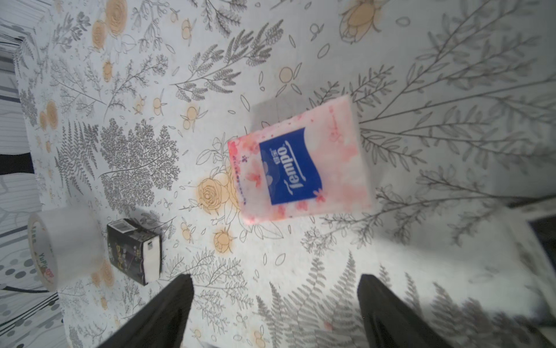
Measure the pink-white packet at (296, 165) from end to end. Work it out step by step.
Actual size ≈ 7.1 cm
Edges: (234, 180), (362, 151)
Size in pixels = sqrt((362 - 234)^2 + (180 - 151)^2) = 131 px
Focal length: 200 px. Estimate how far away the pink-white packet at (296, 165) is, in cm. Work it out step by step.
Distance from the camera = focal length * actual size / size in pixels = 200 * 7.1 / 131 = 10.8 cm
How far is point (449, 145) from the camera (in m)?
0.09
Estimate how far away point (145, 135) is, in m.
0.20
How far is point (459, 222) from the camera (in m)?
0.10
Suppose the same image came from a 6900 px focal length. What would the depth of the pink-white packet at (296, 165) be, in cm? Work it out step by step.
Distance from the camera = focal length * actual size / size in pixels = 6900 * 7.1 / 131 = 374.0 cm
